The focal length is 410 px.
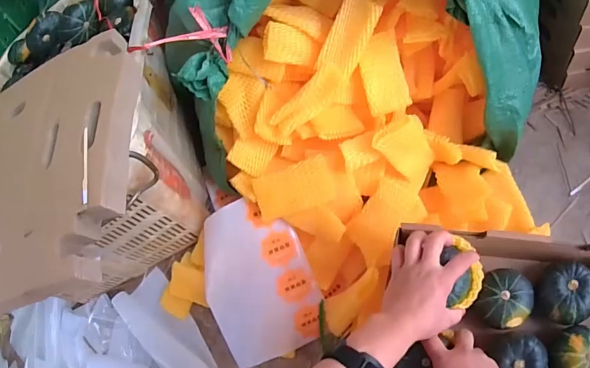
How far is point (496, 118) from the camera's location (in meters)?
0.543

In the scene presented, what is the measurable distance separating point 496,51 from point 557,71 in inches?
15.00

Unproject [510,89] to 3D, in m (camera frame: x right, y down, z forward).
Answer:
(0.292, -0.148, 0.518)

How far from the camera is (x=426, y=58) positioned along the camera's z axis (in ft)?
2.045

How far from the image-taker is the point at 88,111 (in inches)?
18.62

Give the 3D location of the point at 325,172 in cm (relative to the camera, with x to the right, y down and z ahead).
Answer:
(4.4, -1.6, 60.4)

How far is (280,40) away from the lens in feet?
1.939

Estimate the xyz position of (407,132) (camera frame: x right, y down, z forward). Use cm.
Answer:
(14.7, -7.1, 53.8)

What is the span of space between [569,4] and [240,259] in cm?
75.3

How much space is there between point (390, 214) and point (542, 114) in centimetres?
44.5

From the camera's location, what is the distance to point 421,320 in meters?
0.395

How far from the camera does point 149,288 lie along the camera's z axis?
80.4 centimetres

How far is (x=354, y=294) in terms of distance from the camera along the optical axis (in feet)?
1.913

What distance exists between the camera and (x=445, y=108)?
65.2 cm

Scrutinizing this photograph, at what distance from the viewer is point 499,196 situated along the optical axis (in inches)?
23.09
